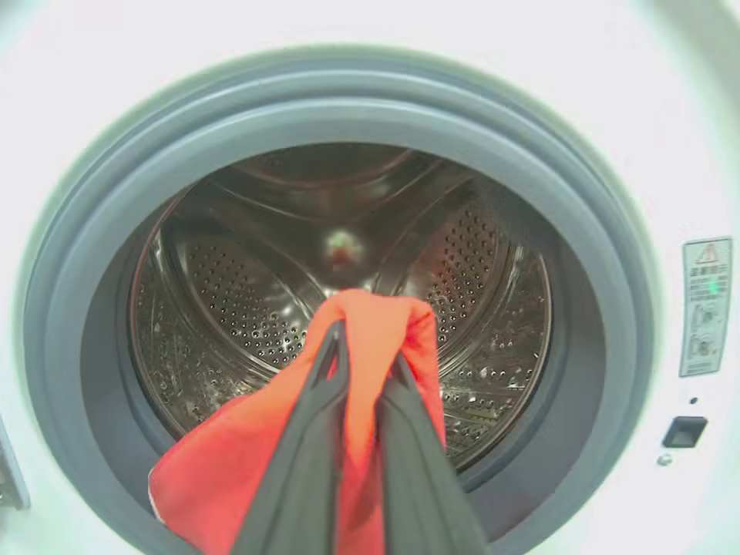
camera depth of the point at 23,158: 5.3 inches
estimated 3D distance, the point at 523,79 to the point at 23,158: 7.4 inches
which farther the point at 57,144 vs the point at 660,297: the point at 660,297
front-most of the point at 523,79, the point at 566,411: the point at 523,79
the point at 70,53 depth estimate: 4.7 inches
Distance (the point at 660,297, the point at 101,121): 9.6 inches
